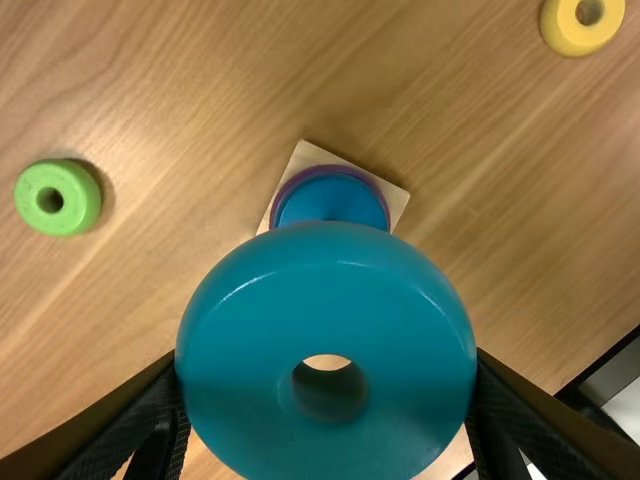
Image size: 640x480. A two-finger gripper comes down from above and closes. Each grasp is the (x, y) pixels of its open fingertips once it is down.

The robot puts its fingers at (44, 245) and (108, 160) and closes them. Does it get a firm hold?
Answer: Yes

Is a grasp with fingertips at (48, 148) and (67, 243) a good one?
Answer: Yes

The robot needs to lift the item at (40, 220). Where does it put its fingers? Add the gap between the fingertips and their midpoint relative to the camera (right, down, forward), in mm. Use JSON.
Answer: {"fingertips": [[49, 143], [81, 247]], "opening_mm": 73, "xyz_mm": [-179, -28, 270]}

